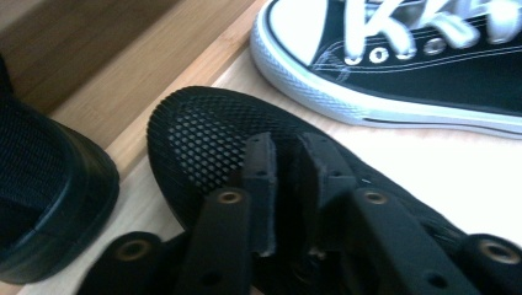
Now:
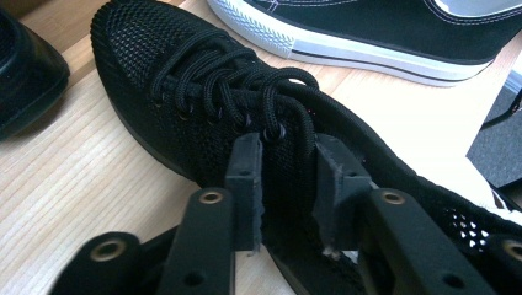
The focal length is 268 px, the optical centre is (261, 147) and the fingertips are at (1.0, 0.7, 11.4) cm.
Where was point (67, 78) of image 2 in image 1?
[118, 184]
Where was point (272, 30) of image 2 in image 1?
[344, 101]
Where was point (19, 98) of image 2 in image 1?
[73, 232]
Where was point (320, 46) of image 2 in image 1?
[399, 113]
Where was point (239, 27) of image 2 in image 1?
[300, 97]
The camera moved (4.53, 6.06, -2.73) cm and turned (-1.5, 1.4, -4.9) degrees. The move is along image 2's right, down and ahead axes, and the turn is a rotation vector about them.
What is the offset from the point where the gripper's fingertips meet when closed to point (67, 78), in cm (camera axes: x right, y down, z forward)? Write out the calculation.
Same point in image 1: (118, 184)
Lens distortion: small
With the camera's turn undone = (118, 184) rotated by (1.5, -1.4, 4.9) degrees = (107, 165)
Shift in y = 165 - 78 = 87 px
Pixels from centre = 165 - 147 = 18 px
Depth = (focal length · move down - pixels from centre · move ahead) / shift = (268 · 6.06 - 18 · (-2.73)) / 87 = (1624.08 - (-49.14)) / 87 = 1673.22 / 87 = 19.2 cm
Right of the camera ≈ -14.1 cm
Down from the camera ≈ -5.1 cm
Offset = (right, down, depth) - fingertips = (-14.1, -5.1, 19.2) - (1.0, 0.7, 11.4) = (-15.1, -5.8, 7.8) cm
Would closing now pinch that exact spot? no
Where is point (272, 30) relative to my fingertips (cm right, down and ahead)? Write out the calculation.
Same point in image 1: (344, 101)
Lens distortion: small
With the camera's turn undone = (344, 101) rotated by (1.5, -1.4, 4.9) degrees = (341, 101)
Shift in y = 101 - 30 = 71 px
Pixels from centre = 101 - 147 = -46 px
Depth = (focal length · move down - pixels from centre · move ahead) / shift = (268 · 6.06 - (-46) · (-2.73)) / 71 = (1624.08 - 125.58) / 71 = 1498.5 / 71 = 21.1 cm
Right of the camera = (x - centre x) · depth / focal length = (272 - 261) · 21.1 / 268 = 0.9 cm
Down from the camera = (y - centre y) · depth / focal length = (30 - 147) · 21.1 / 268 = -9.2 cm
Offset = (right, down, depth) - fingertips = (0.9, -9.2, 21.1) - (1.0, 0.7, 11.4) = (-0.1, -9.9, 9.7) cm
Would closing now pinch that exact spot? no
